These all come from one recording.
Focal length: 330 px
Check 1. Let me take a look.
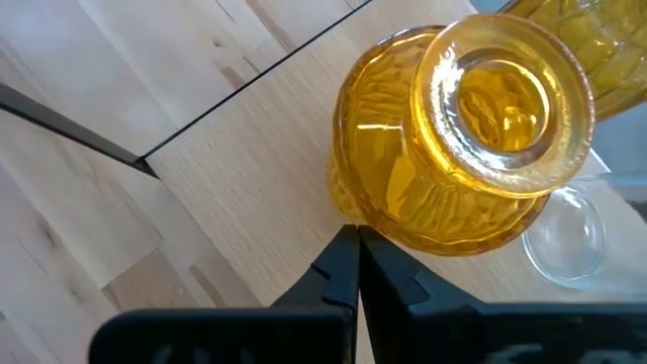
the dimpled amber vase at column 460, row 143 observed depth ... 8.2 cm.
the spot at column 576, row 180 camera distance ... 19.0 cm.
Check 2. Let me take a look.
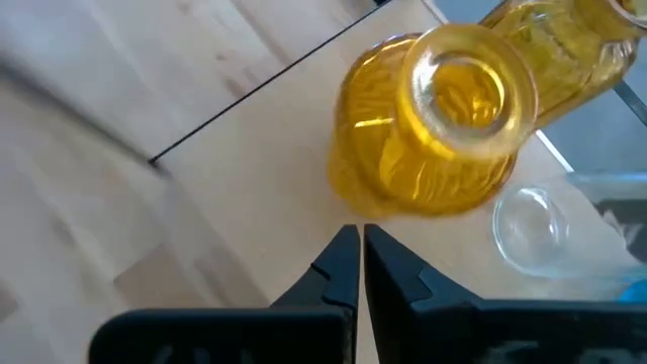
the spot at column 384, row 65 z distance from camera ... 11.5 cm.
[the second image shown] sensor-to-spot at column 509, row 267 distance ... 19.9 cm.
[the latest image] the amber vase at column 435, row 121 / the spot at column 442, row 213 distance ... 4.0 cm.
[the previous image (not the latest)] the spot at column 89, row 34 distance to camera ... 20.6 cm.
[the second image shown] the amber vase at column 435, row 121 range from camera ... 9.5 cm.
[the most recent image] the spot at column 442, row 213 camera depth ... 12.0 cm.
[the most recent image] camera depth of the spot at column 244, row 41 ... 24.3 cm.
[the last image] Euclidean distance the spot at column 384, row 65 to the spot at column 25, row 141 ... 23.3 cm.
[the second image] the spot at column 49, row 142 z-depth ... 21.0 cm.
